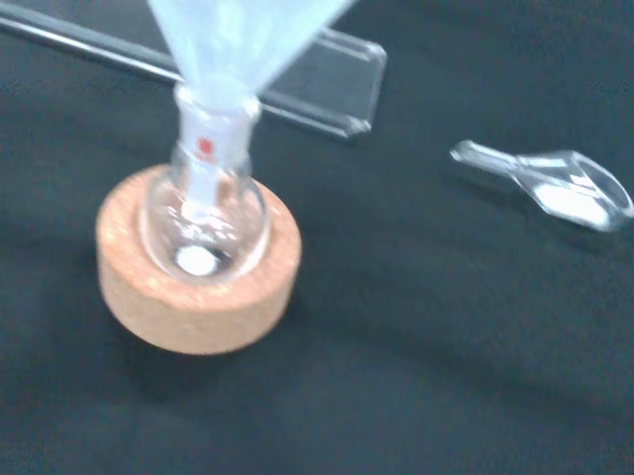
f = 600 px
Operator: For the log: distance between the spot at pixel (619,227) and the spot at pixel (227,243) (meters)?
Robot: 0.251
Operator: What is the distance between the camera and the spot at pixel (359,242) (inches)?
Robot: 11.8
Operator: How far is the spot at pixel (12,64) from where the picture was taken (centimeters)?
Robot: 32.3
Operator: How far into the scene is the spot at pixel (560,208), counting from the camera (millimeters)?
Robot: 351
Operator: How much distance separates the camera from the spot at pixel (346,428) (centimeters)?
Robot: 23.2
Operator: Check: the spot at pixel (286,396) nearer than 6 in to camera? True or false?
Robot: False.
